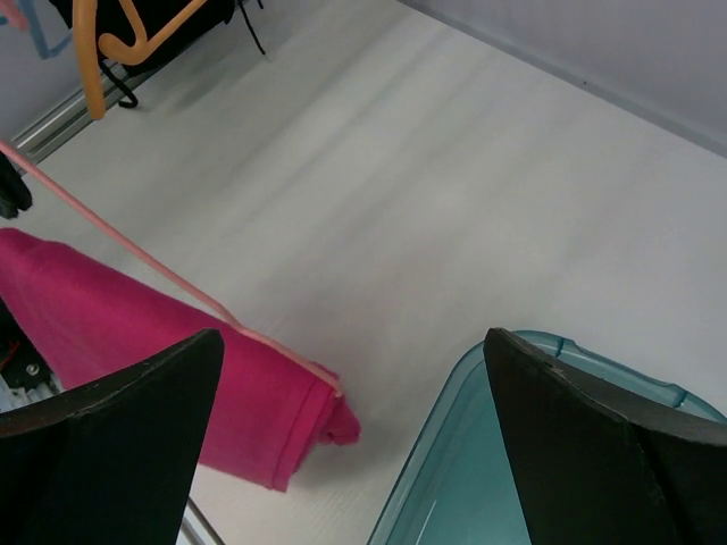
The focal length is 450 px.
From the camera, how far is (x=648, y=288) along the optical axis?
48.6 centimetres

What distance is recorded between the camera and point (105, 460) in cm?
8.1

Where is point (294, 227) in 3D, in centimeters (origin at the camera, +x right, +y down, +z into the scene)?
(-8.9, -6.3, 57.9)

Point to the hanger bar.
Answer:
[186,288]

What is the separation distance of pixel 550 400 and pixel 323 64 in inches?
27.71

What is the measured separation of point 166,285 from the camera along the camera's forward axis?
57.1 cm

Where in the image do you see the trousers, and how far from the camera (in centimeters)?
(256, 405), 27.6 centimeters

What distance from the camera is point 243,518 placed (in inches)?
17.63

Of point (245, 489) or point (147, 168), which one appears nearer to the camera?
point (245, 489)

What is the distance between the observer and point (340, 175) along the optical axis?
0.603 m

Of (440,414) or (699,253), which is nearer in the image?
(440,414)

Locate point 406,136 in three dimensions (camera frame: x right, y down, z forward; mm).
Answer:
(59, -193, 615)

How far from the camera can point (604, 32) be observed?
1.834ft

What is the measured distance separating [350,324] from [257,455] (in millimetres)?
237

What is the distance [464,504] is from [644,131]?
1.664ft

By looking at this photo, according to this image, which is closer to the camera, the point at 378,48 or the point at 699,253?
the point at 699,253

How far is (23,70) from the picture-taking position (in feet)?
2.253

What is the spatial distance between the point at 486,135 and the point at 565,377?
0.555 meters

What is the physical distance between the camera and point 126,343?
0.275 meters
